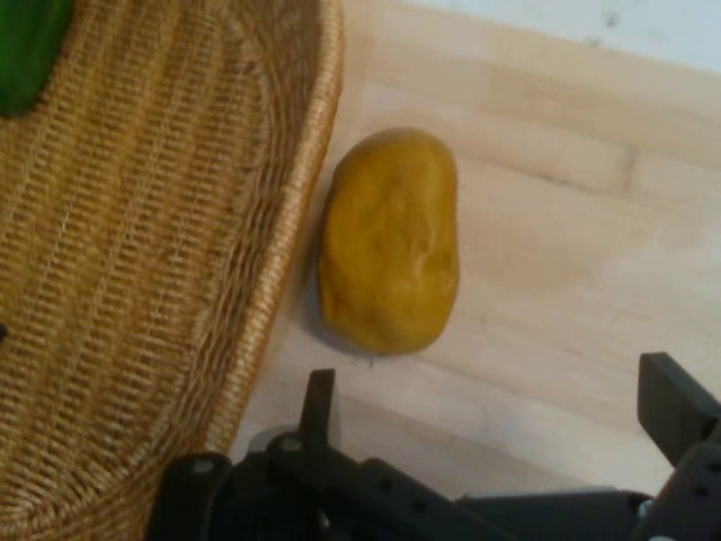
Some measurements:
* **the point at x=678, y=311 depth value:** 281 millimeters.
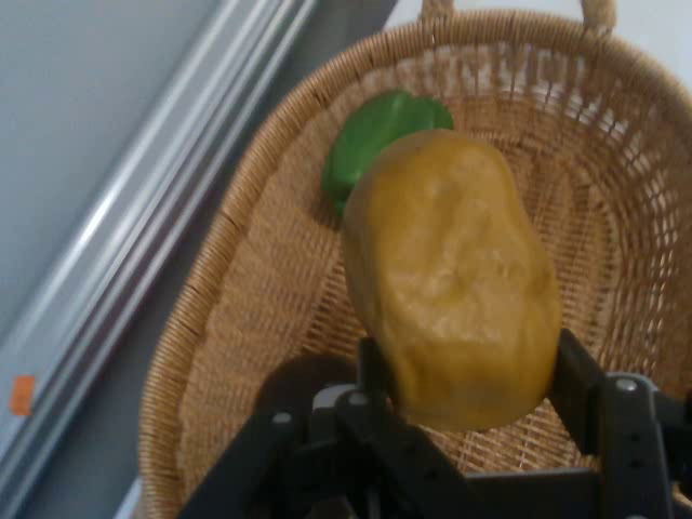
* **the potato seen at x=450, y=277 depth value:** 158 millimeters.
